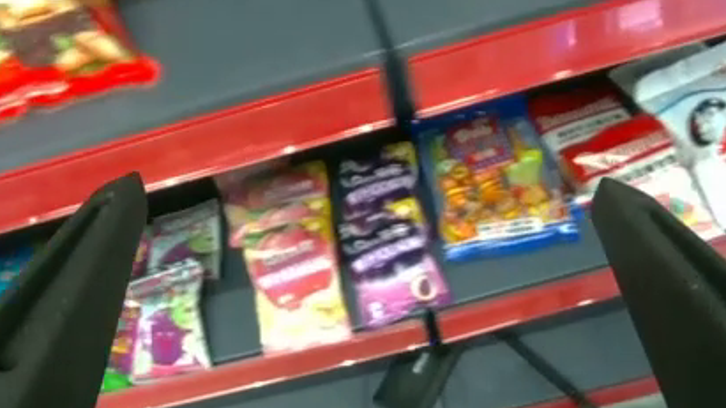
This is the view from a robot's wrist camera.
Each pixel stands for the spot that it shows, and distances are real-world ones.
**Question:** Measure the spot at (218, 2) to the spot at (666, 34), straight line.
**Answer:** 308 mm

**Question:** which of the spot at (666, 34) and the spot at (218, 2) does the camera see from farther away
**Answer:** the spot at (218, 2)

**Question:** Using depth, how far is the spot at (221, 110) from the spot at (15, 191)?
**Answer:** 153 mm

**Question:** Does the spot at (221, 110) sit beyond the 200 mm mark from the camera?
**Answer:** yes

